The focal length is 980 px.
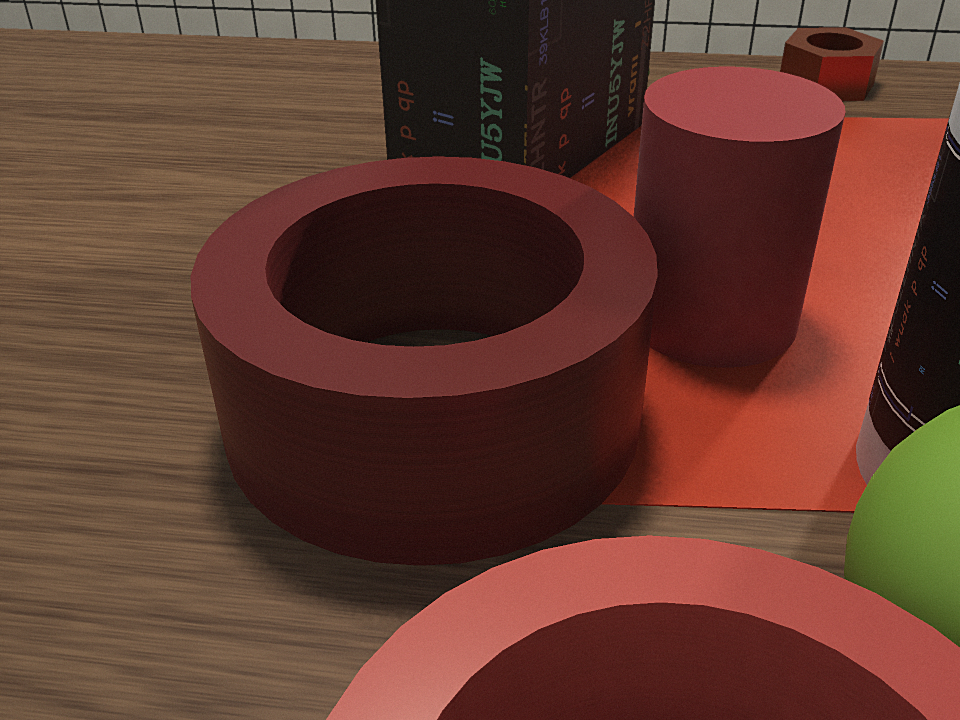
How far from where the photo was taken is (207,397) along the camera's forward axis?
10.65 inches

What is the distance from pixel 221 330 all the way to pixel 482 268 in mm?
91

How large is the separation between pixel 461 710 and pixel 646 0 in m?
0.31

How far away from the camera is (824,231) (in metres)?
0.34

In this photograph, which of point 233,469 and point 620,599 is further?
point 233,469

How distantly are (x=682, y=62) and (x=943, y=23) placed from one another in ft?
1.36

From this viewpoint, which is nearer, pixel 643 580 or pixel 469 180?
pixel 643 580

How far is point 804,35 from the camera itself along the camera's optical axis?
44.5cm

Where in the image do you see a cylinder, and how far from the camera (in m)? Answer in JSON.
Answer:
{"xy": [733, 207], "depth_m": 0.248}

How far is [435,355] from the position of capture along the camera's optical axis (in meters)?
0.20

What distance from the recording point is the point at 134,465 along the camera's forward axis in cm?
24.8

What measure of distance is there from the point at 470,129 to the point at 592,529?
17.3 centimetres

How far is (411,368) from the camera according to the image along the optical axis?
0.20m

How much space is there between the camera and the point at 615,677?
0.16 m

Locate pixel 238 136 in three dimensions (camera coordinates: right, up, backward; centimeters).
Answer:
(-10.1, 9.4, -41.2)

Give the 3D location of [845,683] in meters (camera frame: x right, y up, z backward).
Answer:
(0.054, -0.048, -0.145)

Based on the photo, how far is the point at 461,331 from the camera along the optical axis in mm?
295

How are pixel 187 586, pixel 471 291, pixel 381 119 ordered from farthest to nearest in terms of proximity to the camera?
pixel 381 119
pixel 471 291
pixel 187 586
